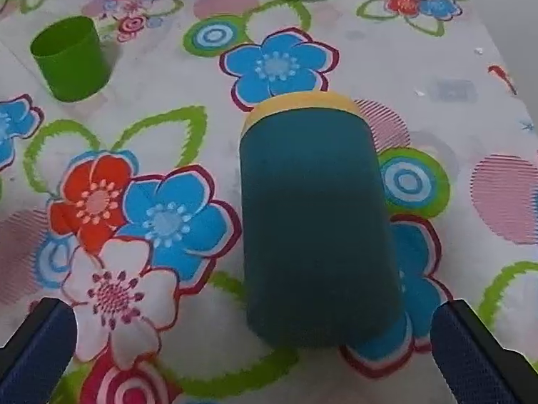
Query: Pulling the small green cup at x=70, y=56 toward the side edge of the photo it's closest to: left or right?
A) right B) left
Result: B) left
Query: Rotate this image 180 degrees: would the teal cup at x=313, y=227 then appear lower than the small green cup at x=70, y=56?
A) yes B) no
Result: B) no
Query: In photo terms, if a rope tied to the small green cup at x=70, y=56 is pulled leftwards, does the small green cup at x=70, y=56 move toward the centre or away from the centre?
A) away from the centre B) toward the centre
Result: A) away from the centre
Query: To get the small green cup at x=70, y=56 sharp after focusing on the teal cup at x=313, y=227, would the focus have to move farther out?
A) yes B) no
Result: A) yes
